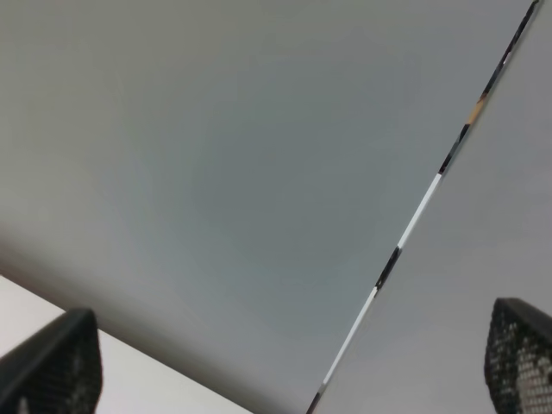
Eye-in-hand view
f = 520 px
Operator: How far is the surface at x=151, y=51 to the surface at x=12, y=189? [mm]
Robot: About 227 mm, straight-line.
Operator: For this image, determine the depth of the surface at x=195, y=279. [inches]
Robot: Approximately 18.8 in.
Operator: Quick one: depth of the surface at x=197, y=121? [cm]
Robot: 39.6 cm or so.
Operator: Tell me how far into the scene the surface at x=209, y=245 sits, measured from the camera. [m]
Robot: The surface at x=209, y=245 sits about 0.451 m away.
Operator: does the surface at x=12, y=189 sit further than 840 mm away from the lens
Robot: Nope
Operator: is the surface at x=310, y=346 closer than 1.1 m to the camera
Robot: Yep
